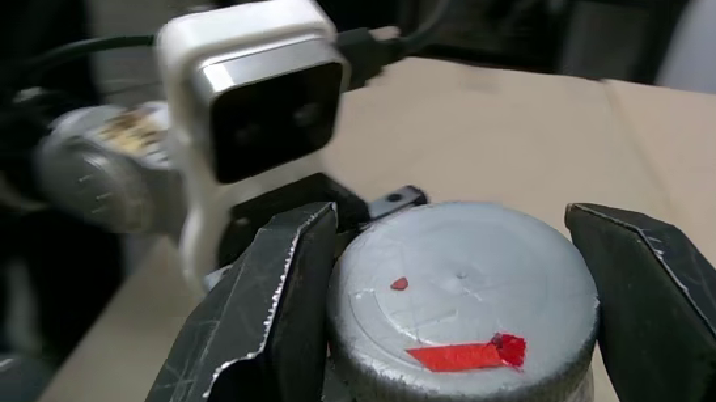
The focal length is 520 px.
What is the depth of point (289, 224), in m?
0.08
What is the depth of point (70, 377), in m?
0.25
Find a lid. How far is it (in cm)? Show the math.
Location: (487, 269)
Opposite edges: (329, 320), (596, 320)
Size in the image = 596 − 329 = 267 px
Physical size ≈ 4.2 cm
Distance = focal length × physical size ÷ size in the image = 520 × 4.2 ÷ 267 = 8.2 cm
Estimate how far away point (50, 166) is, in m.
0.25
